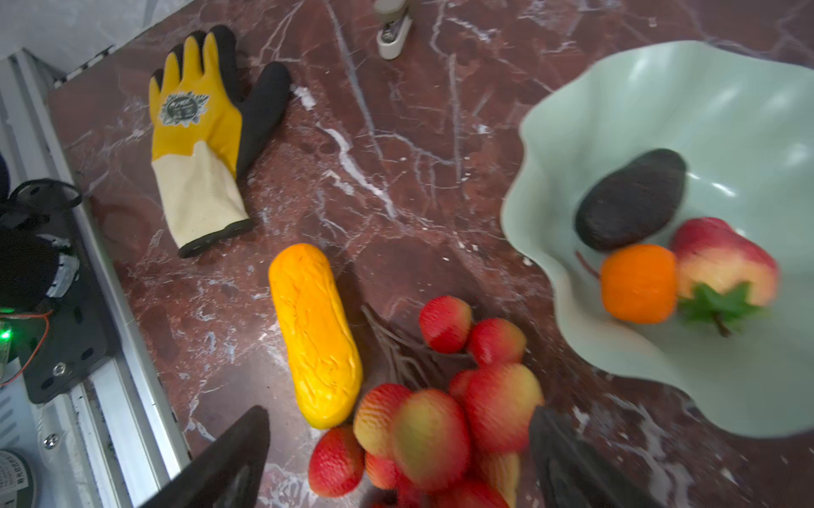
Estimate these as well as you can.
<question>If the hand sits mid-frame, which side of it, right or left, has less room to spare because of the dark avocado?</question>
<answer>right</answer>
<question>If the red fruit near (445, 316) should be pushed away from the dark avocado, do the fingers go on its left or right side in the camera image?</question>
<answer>right</answer>
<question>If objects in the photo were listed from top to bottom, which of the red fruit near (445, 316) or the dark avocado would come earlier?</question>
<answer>the dark avocado</answer>
